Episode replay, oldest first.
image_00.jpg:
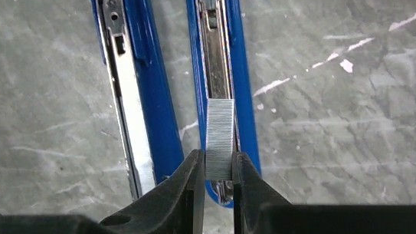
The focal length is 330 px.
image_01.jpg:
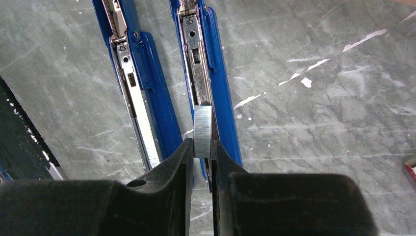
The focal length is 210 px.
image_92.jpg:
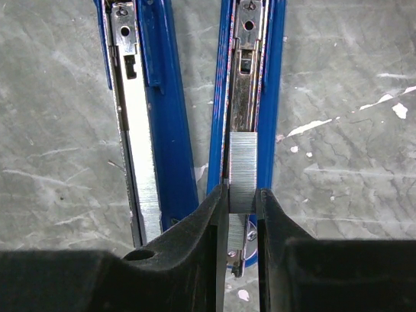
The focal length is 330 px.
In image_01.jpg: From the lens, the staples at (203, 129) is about 14.8cm away.
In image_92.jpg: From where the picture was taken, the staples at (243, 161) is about 15.1cm away.
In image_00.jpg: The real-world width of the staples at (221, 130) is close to 1.2cm.
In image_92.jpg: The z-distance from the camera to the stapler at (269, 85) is 16.7cm.
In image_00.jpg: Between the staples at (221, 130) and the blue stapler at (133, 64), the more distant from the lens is the blue stapler.
